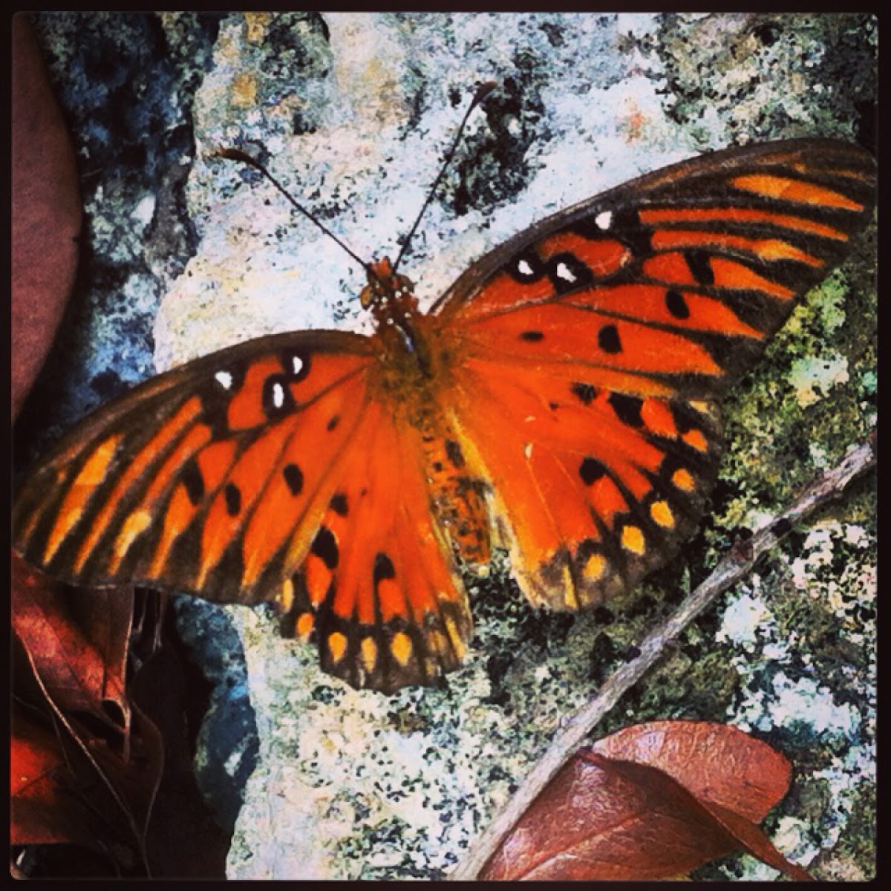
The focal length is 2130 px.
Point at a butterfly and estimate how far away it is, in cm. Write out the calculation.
Position in the image: (462, 419)
Edge pixels: (70, 582), (868, 214)
Span in pixels = √((868 − 70)² + (582 − 214)²) = 879 px
Actual span ≈ 6.8 cm
Distance from the camera = focal length × actual span / span in pixels = 2130 × 6.8 / 879 = 16.5 cm
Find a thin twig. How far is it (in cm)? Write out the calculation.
Position in the image: (655, 651)
Edge pixels: (451, 879), (869, 441)
Span in pixels = √((869 − 451)² + (879 − 441)²) = 605 px
Actual span ≈ 4.9 cm
Distance from the camera = focal length × actual span / span in pixels = 2130 × 4.9 / 605 = 17.3 cm
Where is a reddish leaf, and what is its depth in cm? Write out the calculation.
Position in the image: (40, 213)
Edge pixels: (15, 416), (22, 13)
Span in pixels = √((22 − 15)² + (416 − 13)²) = 403 px
Actual span ≈ 3.3 cm
Distance from the camera = focal length × actual span / span in pixels = 2130 × 3.3 / 403 = 17.4 cm
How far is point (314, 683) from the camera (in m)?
0.175
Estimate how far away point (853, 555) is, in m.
0.175
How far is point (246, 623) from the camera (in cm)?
17.5
